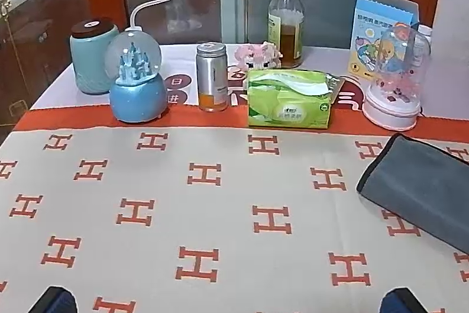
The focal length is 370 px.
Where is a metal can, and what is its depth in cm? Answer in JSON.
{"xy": [212, 77], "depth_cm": 58.6}
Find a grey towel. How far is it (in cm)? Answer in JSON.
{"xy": [458, 205], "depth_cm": 43.7}
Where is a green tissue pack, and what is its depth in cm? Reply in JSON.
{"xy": [289, 98], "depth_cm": 54.7}
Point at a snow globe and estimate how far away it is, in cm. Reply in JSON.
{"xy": [136, 83], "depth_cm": 56.4}
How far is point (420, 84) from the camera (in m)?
0.537
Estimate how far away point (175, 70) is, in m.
0.744
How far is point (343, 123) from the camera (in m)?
0.594
